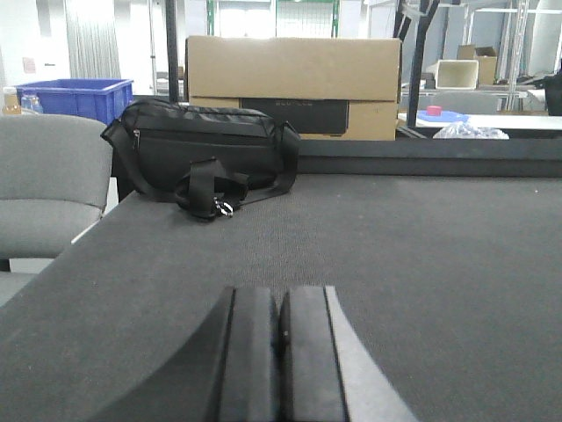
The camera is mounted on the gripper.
Q1. How much is the distance from the grey chair at pixel (48, 188) to the point at (245, 246)? Give it in millimeters. (Use "n/a" if it's out of view.)
A1. 839 millimeters

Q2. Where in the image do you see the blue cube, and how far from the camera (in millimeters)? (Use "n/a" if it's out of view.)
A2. n/a

Q3. Find the distance between the blue bin at pixel (75, 95) and the camera. Give it in millimeters. (Use "n/a" if it's out of view.)
A3. 1425 millimeters

